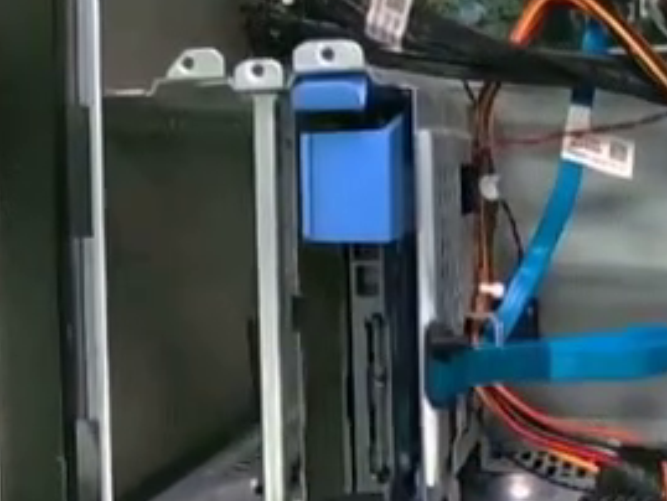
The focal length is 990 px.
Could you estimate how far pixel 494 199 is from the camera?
309 millimetres

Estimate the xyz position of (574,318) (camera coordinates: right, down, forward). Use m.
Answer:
(0.094, 0.027, 0.381)

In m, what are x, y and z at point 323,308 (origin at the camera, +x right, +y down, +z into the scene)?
(-0.002, 0.014, 0.246)

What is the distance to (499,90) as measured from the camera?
313 millimetres

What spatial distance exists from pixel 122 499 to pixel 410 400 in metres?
0.087

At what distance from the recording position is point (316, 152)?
0.238 m

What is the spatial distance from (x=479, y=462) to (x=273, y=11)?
0.169 metres

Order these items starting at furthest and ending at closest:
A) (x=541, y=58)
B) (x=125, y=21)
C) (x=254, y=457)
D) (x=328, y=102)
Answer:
1. (x=254, y=457)
2. (x=541, y=58)
3. (x=125, y=21)
4. (x=328, y=102)

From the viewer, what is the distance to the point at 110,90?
0.860 feet

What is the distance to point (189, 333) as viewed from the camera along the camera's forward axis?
1.117ft

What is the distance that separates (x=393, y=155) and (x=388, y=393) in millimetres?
59

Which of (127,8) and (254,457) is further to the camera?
(254,457)

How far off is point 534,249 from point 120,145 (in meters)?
0.133

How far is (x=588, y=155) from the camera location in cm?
31.0

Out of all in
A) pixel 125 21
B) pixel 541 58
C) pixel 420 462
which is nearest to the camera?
pixel 420 462

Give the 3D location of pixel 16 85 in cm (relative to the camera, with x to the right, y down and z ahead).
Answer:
(-7.6, -4.0, 24.1)

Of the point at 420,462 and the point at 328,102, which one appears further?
the point at 420,462

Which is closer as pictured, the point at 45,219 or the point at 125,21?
the point at 45,219

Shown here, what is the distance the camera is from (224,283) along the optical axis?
14.77 inches

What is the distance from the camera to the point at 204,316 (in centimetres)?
35.4

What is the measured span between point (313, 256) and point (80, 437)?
7.2cm

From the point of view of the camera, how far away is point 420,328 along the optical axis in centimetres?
24.8

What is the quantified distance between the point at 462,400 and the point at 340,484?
0.060 m
